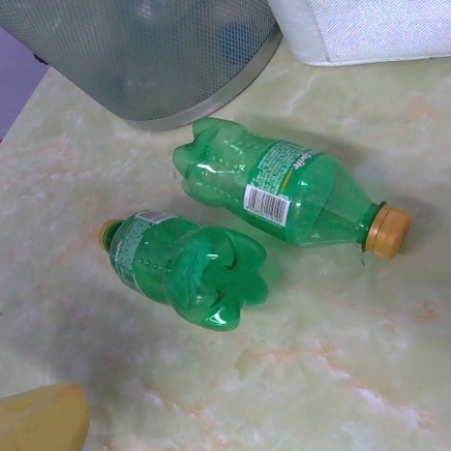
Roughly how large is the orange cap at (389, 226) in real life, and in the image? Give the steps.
Real size: about 2.9 cm
Opposite edges: (378, 255), (397, 207)
Size in the image = sqrt((397 - 378)^2 + (255 - 207)^2) = 52 px
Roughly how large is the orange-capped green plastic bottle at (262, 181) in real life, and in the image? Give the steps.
Real size: about 15.7 cm
Opposite edges: (176, 149), (405, 234)
Size in the image = sqrt((405 - 176)^2 + (234 - 149)^2) = 244 px
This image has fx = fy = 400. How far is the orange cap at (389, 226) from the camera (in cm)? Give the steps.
Depth = focal length * real size / size in the image = 400 * 2.9 / 52 = 22.3 cm
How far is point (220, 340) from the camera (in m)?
0.278
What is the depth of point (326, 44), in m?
0.308
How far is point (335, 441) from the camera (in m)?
0.226
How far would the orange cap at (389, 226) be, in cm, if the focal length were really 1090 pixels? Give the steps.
Depth = focal length * real size / size in the image = 1090 * 2.9 / 52 = 60.8 cm
